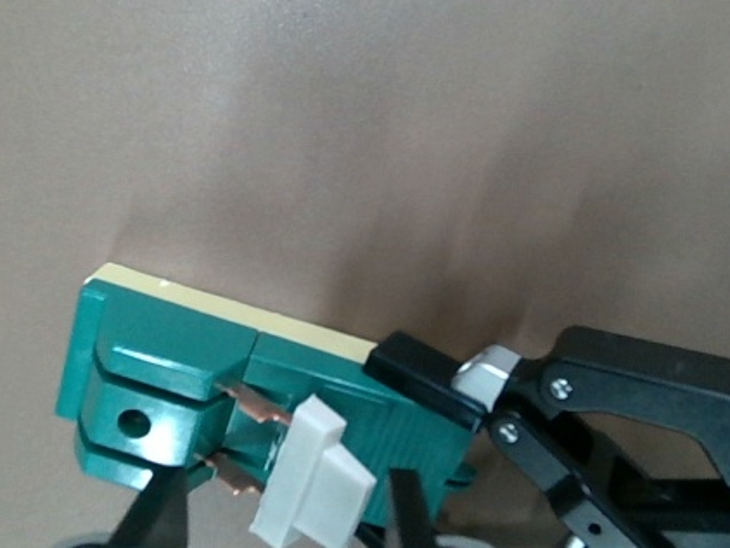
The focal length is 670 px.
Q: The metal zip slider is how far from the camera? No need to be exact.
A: I can't find the metal zip slider in this picture.
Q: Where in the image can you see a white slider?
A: (x=310, y=477)
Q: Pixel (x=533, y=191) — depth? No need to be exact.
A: 20 cm
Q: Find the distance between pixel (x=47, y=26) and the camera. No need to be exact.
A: 19 cm
